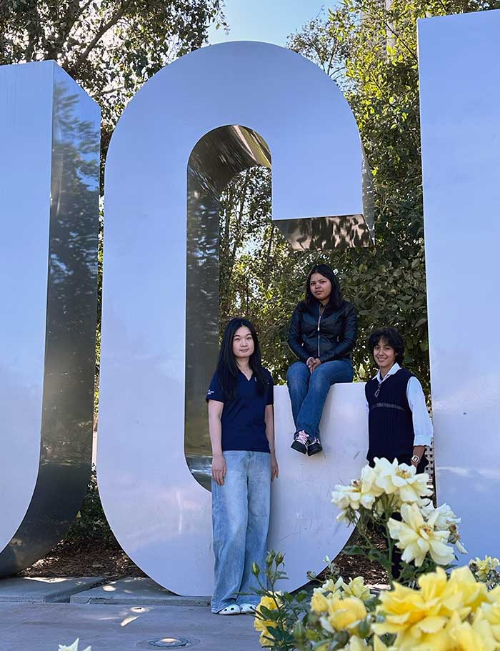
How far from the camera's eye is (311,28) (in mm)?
13281

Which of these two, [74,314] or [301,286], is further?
[301,286]

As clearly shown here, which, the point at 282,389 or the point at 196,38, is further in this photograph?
the point at 196,38

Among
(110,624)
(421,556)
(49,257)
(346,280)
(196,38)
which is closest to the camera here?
(421,556)

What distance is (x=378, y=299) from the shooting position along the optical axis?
7.57 m

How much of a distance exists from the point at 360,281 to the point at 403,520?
6481 mm

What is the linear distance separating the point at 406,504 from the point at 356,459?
11.3 ft

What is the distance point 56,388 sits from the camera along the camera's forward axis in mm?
5758

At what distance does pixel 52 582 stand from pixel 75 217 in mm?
2777

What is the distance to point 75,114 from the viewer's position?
6.26 metres

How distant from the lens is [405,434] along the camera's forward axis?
180 inches

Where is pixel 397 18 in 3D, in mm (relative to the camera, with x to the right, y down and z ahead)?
(1760, -3664, 9312)

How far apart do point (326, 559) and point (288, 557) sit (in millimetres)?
3093

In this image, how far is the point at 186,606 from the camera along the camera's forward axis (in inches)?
196

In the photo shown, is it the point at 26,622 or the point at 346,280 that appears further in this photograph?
the point at 346,280

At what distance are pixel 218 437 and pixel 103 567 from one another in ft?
7.45

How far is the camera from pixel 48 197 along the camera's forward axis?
5.82 m

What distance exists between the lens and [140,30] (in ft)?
32.7

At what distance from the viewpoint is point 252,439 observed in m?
4.88

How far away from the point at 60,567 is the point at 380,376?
3.33 m

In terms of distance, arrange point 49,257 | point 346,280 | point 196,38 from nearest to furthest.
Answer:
point 49,257, point 346,280, point 196,38

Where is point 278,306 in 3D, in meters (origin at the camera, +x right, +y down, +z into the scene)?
(0.35, -0.22, 9.40)

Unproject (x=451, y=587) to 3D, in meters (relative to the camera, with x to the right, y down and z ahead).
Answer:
(0.29, 0.38, 1.14)
